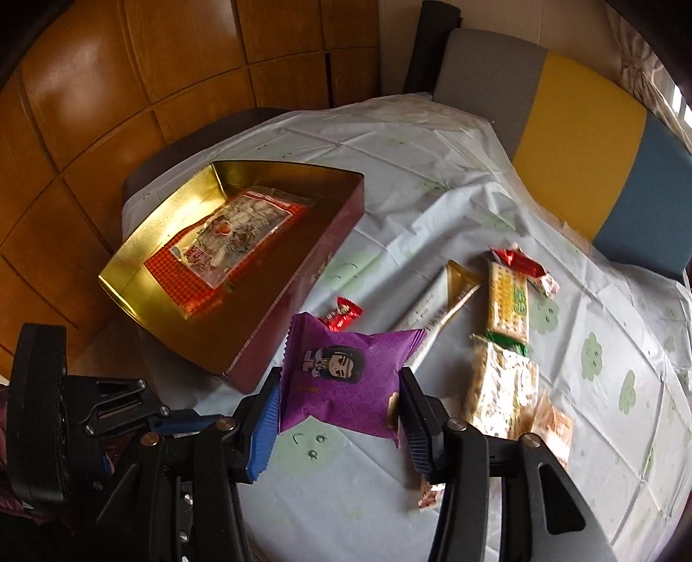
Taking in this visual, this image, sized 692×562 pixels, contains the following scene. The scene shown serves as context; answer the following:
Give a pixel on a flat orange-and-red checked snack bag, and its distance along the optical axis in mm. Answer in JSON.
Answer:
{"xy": [225, 251], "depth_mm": 295}

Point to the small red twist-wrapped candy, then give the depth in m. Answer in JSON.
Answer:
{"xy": [343, 314], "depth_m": 0.243}

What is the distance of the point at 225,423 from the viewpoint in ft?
0.235

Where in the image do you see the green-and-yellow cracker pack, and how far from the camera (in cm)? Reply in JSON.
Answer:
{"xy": [508, 303], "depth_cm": 22.6}

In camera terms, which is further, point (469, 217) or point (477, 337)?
point (469, 217)

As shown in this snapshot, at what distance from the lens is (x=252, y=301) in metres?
0.266

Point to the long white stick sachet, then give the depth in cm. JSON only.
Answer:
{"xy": [433, 303], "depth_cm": 23.7}

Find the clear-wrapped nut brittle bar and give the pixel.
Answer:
[502,389]

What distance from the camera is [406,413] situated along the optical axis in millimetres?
90

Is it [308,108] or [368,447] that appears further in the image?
[308,108]

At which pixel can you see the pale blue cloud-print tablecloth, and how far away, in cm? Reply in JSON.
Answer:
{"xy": [389, 503], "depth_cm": 15.9}

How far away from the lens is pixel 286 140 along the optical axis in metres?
0.486

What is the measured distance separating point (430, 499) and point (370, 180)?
396 millimetres

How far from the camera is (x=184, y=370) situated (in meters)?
0.228

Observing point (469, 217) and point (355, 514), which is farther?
point (469, 217)

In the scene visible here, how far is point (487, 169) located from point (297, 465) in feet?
1.829

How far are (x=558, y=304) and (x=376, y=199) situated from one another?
0.275m

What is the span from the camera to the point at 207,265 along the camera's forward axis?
11.16 inches

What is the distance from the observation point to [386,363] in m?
0.103

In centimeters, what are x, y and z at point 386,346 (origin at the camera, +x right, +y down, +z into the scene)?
(2.0, 1.8, 10.8)

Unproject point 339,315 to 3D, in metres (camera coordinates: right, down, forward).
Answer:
(0.000, 0.013, 0.243)

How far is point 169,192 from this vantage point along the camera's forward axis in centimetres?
43.0

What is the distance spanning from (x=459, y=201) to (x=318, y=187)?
198mm
